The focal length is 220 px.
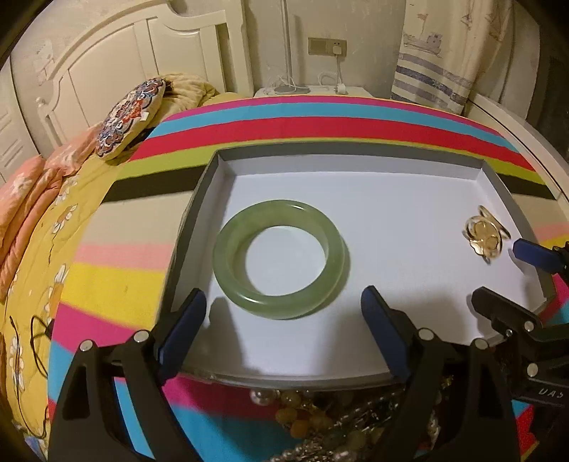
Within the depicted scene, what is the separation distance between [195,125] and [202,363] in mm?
323

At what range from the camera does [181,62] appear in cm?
68.0

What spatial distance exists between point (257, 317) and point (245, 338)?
0.045 ft

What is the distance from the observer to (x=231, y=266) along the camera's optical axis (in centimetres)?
12.7

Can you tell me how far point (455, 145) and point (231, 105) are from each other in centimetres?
37.5

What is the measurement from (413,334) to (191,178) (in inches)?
8.79

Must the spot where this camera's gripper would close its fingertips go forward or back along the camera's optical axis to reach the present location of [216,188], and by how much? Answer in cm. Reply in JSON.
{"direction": "forward", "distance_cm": 4.3}

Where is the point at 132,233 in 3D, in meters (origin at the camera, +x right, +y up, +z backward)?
(-0.141, 0.001, -0.168)

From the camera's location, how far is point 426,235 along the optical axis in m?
0.14

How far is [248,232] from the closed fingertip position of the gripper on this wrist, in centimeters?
4.6

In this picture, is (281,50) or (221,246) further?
(281,50)

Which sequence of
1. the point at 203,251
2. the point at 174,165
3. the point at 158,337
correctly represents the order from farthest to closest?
the point at 174,165, the point at 203,251, the point at 158,337

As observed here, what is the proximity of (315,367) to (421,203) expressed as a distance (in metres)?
0.15

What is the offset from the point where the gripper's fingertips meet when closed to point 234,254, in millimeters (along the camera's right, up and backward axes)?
(-32, 22, -9)

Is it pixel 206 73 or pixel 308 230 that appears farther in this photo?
pixel 206 73

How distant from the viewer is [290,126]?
0.26 m

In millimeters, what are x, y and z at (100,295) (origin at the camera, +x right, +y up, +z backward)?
(-154, -51, -131)

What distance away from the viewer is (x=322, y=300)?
11.1 cm

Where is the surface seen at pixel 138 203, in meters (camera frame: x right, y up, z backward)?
(-0.153, 0.033, -0.193)

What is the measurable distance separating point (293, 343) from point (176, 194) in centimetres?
17.1

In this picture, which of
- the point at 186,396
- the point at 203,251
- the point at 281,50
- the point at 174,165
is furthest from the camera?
the point at 281,50

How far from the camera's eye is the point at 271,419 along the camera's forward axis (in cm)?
8.5

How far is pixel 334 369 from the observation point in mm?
98

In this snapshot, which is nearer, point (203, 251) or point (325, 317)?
point (325, 317)

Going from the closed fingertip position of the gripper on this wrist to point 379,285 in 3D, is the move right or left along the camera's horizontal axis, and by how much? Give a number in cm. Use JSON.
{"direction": "right", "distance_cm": 5.9}

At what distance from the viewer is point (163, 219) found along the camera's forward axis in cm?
17.5

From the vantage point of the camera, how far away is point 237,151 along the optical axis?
17.8cm
